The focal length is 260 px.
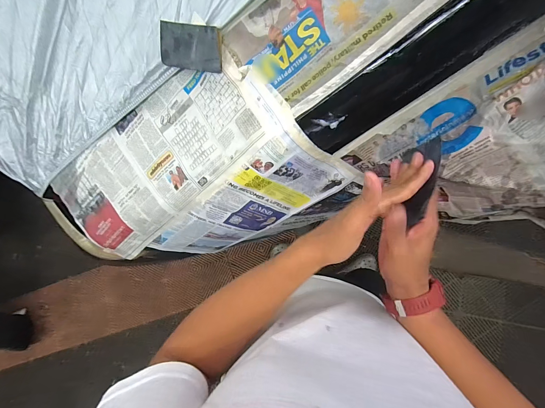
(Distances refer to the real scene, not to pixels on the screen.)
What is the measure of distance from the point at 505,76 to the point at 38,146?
40.32 inches

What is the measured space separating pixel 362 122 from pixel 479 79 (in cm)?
16.5

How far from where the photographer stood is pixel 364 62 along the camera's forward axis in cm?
37.5

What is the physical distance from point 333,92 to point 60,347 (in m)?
2.09

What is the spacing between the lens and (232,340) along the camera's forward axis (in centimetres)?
33.6

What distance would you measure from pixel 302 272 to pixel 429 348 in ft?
0.60

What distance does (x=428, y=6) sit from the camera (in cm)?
32.5

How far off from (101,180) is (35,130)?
0.25 metres

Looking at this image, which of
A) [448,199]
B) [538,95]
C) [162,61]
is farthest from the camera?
[448,199]

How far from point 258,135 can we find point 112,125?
1.192 feet

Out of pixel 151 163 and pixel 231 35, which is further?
pixel 151 163

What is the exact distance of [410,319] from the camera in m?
0.35

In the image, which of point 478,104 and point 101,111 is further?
point 101,111

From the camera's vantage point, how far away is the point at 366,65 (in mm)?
375

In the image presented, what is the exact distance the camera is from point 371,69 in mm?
377

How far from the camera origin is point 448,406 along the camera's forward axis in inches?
9.66

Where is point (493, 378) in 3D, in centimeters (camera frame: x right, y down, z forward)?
(25.4, 20.0, 30.2)

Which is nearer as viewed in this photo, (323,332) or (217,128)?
(323,332)

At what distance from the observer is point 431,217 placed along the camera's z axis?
33.0 centimetres

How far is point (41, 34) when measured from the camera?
646 mm

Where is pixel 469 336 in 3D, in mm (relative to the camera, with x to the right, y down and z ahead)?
(985, 661, 1315)

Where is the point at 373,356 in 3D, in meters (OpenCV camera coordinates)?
(0.114, 0.172, 0.297)

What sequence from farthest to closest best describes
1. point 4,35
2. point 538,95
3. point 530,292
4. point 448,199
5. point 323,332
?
point 530,292 > point 4,35 > point 448,199 > point 538,95 > point 323,332
